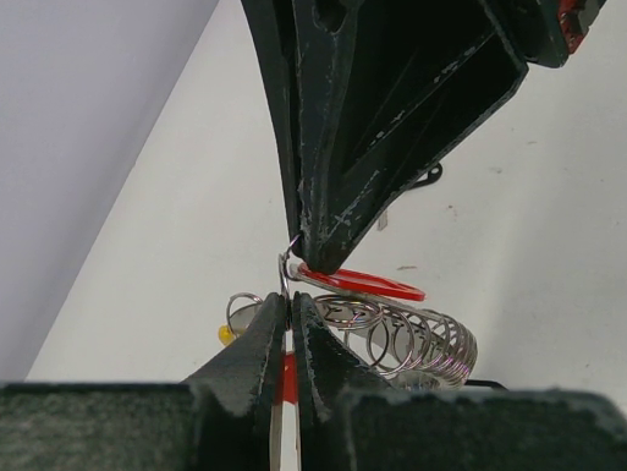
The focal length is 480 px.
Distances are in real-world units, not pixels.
[INFO] line length the spot at x=466, y=252 to the spot at x=168, y=337: 303 millimetres
[INFO] distant one of the spot at x=572, y=141, the spot at x=124, y=442: the spot at x=572, y=141
[INFO] depth to the spot at x=237, y=11: 707 millimetres
[INFO] the spot at x=168, y=337 camera distance: 479 millimetres
[INFO] further back: the spot at x=566, y=173 or the spot at x=209, y=371: the spot at x=566, y=173
[INFO] Euclidean the spot at x=237, y=11–the spot at x=124, y=442: 765 millimetres
